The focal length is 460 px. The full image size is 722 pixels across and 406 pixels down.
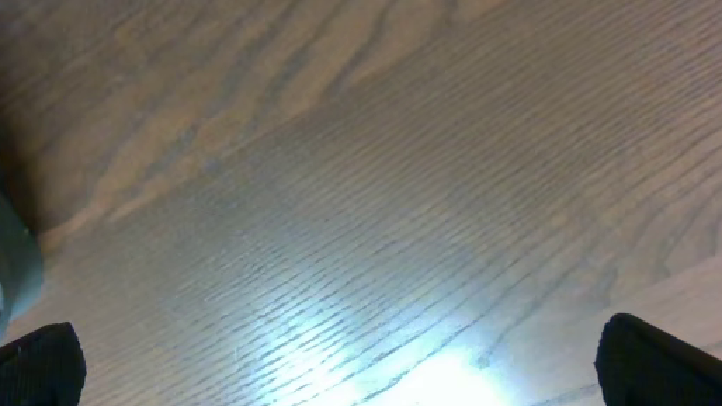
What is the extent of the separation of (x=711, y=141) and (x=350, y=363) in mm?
234

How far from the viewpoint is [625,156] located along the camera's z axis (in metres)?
0.247

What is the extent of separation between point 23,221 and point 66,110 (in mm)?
71

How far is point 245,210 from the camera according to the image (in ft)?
0.837

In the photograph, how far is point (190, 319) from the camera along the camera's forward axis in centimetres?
26.8

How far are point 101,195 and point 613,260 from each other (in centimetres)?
29.1

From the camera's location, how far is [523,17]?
0.770 ft

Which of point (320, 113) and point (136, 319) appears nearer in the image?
point (320, 113)

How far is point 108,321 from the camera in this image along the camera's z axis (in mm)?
269

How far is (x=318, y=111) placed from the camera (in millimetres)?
245

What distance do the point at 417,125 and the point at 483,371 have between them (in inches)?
5.87

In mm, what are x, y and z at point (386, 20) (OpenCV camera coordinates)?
(13, -96, 236)

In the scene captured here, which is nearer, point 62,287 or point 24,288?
point 24,288

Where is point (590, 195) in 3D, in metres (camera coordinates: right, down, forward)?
(0.126, -0.004, 0.252)

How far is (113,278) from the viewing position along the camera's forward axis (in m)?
0.264

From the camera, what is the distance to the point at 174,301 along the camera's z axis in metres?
0.266

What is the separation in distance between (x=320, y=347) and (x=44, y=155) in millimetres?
192

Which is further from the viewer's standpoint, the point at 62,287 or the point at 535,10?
the point at 62,287

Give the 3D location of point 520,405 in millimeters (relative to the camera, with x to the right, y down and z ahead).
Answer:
(95, 120, 276)

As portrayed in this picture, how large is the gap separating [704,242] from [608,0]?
143 mm

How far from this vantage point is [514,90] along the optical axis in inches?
9.52
